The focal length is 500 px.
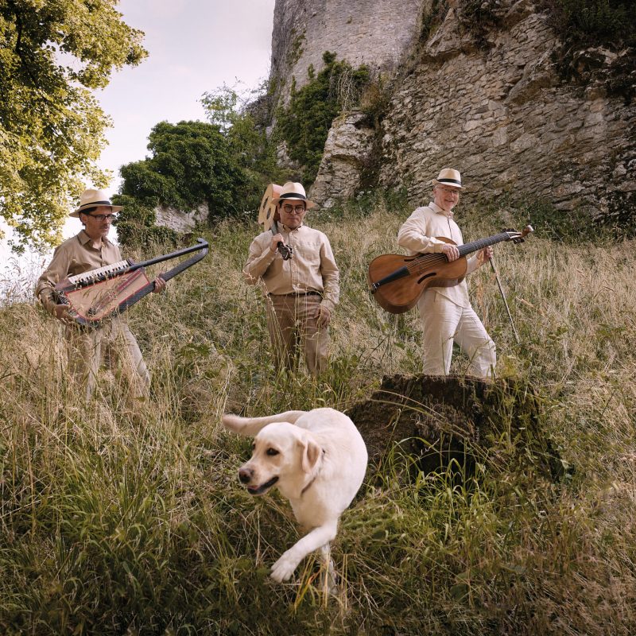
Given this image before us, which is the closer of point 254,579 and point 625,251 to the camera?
point 254,579

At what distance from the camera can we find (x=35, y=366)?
3.08 meters

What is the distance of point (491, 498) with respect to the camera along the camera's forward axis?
101 inches

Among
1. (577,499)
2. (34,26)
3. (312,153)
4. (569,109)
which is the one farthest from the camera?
(312,153)

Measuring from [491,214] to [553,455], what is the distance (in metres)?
8.18

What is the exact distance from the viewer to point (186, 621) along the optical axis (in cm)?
194

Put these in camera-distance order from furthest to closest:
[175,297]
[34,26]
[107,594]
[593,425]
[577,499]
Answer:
[34,26] → [175,297] → [593,425] → [577,499] → [107,594]

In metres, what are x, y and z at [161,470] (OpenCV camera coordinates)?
(-0.74, 0.72, 2.40)

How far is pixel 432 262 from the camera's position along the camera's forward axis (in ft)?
13.8

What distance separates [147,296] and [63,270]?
123 inches

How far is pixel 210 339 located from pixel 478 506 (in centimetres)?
380

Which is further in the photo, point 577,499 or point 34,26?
point 34,26

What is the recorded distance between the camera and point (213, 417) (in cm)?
302

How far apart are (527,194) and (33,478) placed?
32.0ft

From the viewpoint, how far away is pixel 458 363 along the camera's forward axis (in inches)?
186

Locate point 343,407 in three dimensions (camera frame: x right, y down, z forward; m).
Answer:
(0.16, 0.58, 3.24)

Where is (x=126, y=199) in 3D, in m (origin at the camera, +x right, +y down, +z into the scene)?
(-5.24, -3.24, 13.73)

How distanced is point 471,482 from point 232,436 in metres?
1.36

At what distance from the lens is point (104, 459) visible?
249 cm

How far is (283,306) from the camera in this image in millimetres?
4391

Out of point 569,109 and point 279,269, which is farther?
point 569,109

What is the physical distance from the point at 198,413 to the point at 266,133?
18.1 metres

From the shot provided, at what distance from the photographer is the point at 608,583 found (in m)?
1.96
